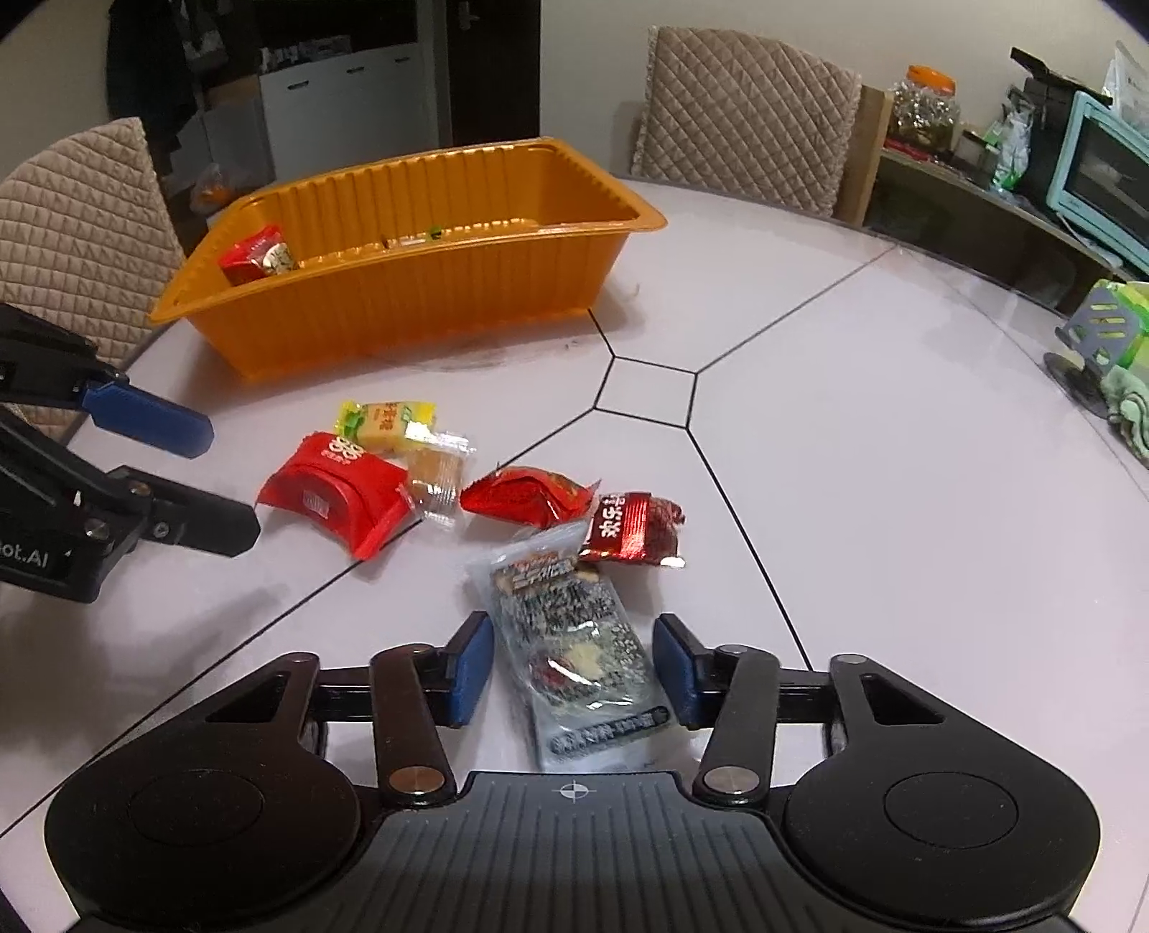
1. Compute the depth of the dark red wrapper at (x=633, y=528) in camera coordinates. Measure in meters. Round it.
0.18 m
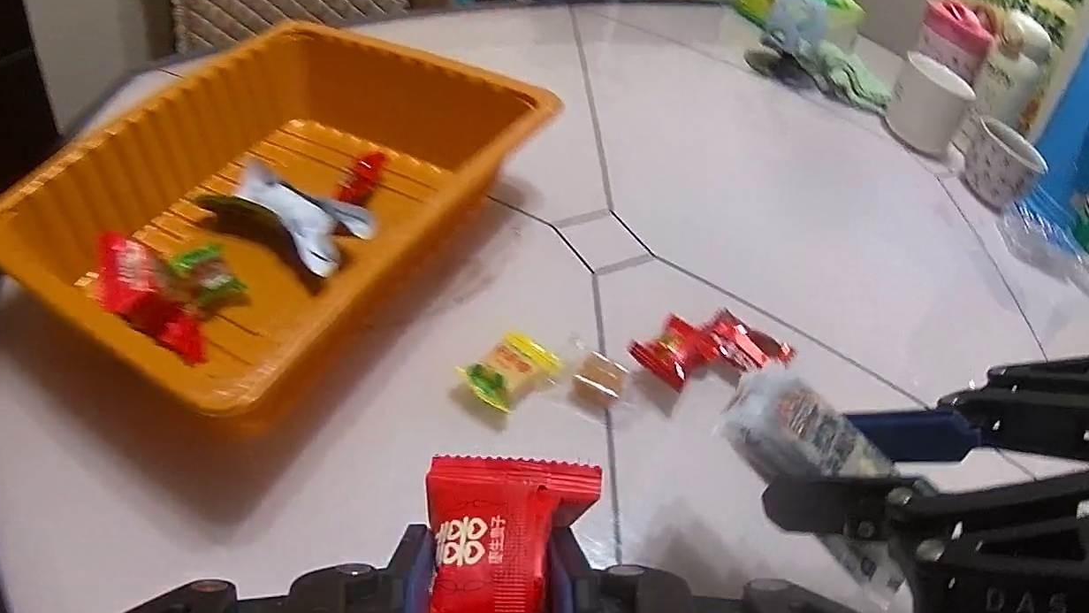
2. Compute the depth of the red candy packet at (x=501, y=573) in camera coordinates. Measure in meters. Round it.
0.14 m
